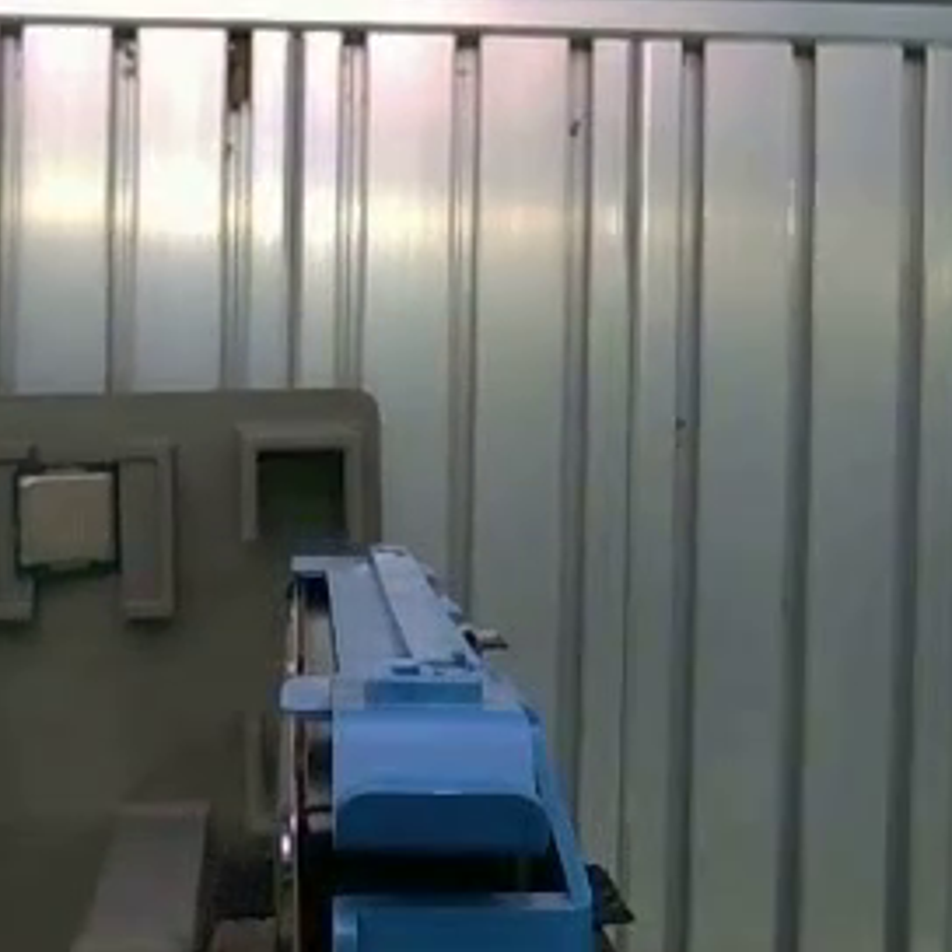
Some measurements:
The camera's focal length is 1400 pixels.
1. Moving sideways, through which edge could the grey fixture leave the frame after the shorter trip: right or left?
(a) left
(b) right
a
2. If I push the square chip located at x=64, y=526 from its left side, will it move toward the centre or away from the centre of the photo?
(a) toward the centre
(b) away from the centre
a
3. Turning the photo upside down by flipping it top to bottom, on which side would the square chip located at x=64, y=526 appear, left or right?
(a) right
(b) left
b
